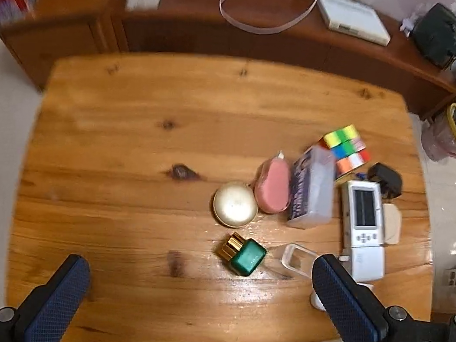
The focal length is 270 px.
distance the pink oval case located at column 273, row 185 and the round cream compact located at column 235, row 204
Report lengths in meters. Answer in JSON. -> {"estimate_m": 0.051}
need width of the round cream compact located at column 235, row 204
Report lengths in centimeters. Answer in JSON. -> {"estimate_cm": 5.2}
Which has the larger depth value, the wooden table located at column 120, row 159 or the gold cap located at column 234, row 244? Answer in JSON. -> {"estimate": "wooden table"}
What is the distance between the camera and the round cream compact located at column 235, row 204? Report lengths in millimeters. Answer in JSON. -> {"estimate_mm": 294}
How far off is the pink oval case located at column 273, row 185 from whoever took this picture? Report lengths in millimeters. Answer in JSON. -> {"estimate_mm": 303}
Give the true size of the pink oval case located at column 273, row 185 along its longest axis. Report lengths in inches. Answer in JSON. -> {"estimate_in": 2.6}
